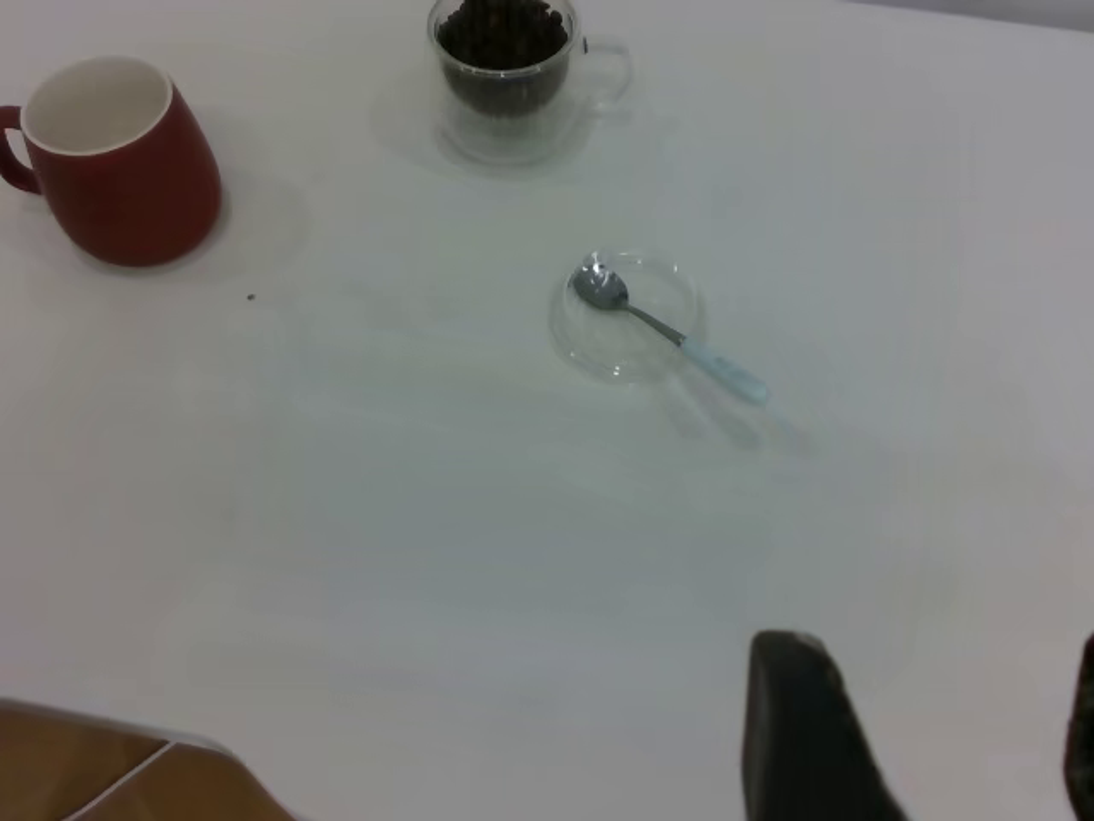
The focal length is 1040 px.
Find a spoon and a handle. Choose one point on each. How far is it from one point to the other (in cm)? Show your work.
Spoon: at (594, 281), depth ≈ 58.1 cm
Handle: at (720, 368), depth ≈ 55.3 cm
Difference across the image ≈ 8.3 cm
Depth difference = 58.1 - 55.3 = 2.8 cm
Total distance = √(difference across the image² + depth difference²) = √(8.3² + 2.8²) = 8.8 cm
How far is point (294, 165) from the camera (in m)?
0.633
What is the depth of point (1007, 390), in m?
0.547
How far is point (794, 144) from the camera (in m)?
0.641
